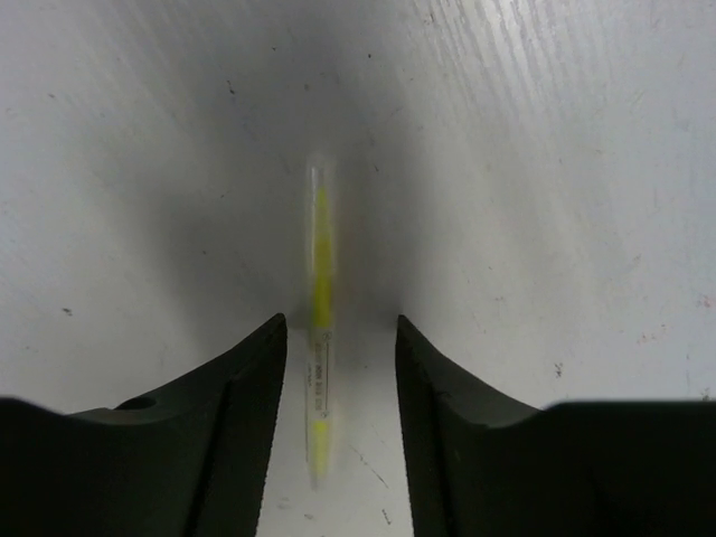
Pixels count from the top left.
Please report the distance between the lens and pixel (276,301). In metres, please.
The estimated depth of pixel (276,301) from the camera is 0.145 m.
Camera-to-thin yellow pen near (320,369) range in metres?
The thin yellow pen near (320,369) lies at roughly 0.163 m from the camera.
Depth to pixel (69,302), please. In metres, please.
The estimated depth of pixel (69,302) from the camera is 0.148 m.
